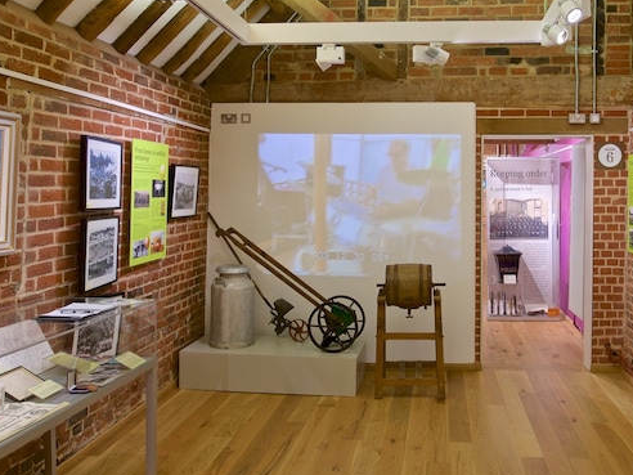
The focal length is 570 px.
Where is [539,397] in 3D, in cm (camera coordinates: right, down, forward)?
(191, 135, 466)

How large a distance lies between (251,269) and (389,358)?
62.5 inches

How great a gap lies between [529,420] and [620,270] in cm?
205

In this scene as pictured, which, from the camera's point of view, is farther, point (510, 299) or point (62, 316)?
point (510, 299)

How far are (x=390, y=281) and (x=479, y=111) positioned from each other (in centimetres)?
196

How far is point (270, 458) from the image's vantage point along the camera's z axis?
380 centimetres

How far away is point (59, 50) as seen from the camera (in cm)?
371

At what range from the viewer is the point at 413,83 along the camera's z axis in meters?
5.44

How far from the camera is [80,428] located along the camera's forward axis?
4.00m

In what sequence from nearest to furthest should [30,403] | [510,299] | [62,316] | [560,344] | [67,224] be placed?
1. [30,403]
2. [62,316]
3. [67,224]
4. [560,344]
5. [510,299]

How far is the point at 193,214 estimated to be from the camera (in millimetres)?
5519

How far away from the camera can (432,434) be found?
4026mm

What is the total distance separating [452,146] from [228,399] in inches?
118

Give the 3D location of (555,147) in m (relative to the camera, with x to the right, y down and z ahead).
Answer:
(3.55, -1.33, 7.95)

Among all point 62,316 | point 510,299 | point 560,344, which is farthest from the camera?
point 510,299

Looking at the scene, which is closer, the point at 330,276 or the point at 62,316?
the point at 62,316

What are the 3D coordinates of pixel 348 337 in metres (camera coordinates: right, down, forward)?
(0.33, 0.92, 5.30)

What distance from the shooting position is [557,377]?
5.12 m

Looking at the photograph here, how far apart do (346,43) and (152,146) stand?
67.0 inches

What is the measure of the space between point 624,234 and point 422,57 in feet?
8.84

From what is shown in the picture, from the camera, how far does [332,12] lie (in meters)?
5.33

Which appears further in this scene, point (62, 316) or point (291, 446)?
point (291, 446)

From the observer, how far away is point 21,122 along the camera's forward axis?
340 cm
